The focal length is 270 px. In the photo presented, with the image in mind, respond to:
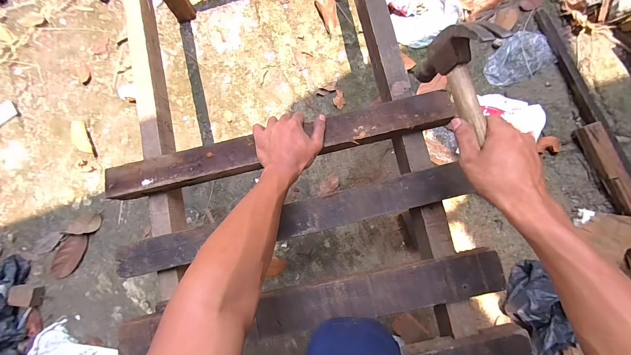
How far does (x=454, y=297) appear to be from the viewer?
0.42 meters

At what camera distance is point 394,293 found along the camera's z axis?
43.0cm

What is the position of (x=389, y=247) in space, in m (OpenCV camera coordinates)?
(0.206, 0.196, 0.762)

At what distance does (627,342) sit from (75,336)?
1.12 metres

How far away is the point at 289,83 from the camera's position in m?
0.84

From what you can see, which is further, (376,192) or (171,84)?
(171,84)

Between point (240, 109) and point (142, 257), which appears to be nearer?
point (142, 257)

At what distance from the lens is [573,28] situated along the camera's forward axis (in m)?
0.80

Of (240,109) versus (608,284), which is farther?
(240,109)

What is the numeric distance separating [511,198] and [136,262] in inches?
22.25

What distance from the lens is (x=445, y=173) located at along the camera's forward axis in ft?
1.46

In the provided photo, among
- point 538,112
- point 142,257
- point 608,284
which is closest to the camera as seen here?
point 608,284

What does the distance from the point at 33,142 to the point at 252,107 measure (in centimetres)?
72.9

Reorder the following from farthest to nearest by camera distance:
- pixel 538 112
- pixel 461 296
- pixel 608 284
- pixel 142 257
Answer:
pixel 538 112 > pixel 142 257 > pixel 461 296 > pixel 608 284

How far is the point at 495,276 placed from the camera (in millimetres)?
424

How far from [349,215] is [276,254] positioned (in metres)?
0.39

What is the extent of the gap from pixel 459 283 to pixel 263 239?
0.32 metres

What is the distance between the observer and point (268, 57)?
2.815 feet

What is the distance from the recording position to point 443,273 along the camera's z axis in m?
0.43

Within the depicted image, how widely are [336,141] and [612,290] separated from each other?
0.36 meters

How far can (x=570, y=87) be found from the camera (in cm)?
77.2

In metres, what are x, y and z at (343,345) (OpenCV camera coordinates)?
(0.034, 0.200, 0.323)

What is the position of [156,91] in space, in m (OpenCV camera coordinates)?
(-0.336, -0.182, 0.576)
